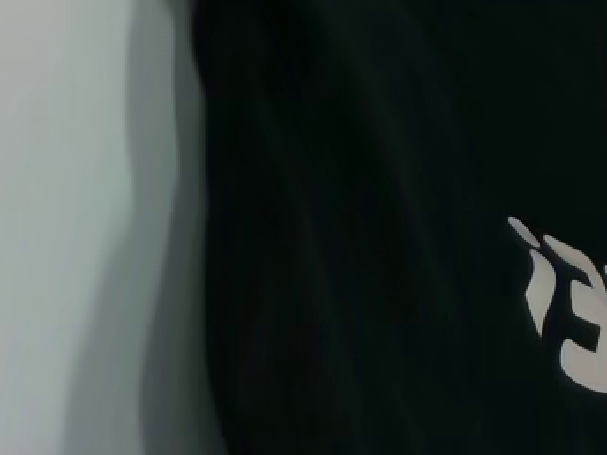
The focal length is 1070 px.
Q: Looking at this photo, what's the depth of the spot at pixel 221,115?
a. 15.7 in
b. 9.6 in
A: b. 9.6 in
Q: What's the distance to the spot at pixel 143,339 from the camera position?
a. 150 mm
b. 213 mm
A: b. 213 mm
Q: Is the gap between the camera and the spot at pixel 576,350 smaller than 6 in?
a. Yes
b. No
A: b. No
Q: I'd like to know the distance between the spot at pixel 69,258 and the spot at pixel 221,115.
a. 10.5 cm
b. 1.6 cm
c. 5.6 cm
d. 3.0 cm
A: c. 5.6 cm
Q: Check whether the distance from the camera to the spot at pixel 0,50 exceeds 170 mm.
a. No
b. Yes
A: b. Yes
